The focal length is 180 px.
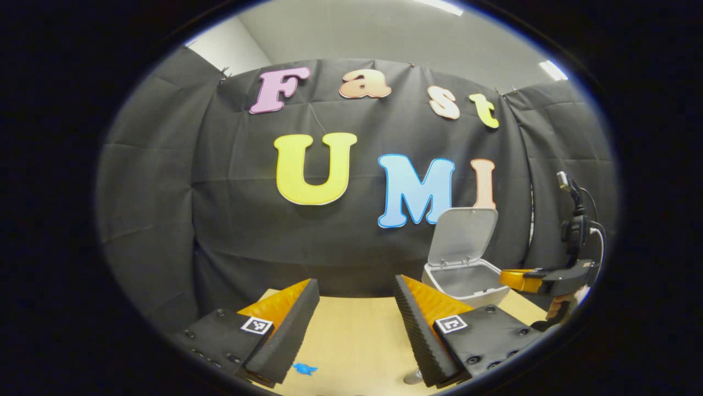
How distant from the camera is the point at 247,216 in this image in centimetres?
68.4

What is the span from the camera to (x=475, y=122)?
681 millimetres

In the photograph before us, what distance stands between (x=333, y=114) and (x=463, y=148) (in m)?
0.63

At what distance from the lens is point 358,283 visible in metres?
0.69

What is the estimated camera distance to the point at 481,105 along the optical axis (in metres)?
0.67

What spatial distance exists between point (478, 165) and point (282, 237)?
0.99 metres

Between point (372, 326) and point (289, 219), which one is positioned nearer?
point (372, 326)

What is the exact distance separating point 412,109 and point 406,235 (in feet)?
2.13

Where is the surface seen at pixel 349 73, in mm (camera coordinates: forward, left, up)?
(677, 21, 739)

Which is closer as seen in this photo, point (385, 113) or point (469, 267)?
point (469, 267)

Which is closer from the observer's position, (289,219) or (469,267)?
(469,267)

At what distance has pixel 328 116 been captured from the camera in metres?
0.68

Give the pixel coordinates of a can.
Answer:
(413,378)

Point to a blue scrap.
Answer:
(303, 368)

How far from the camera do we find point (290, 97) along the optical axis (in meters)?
0.68

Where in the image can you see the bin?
[467, 284]

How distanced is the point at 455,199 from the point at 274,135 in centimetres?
87.2

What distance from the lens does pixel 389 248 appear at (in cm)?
68.9

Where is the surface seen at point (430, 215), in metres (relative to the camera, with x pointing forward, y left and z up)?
(0.684, -0.326, -0.066)

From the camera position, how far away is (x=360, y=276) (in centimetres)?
68.8
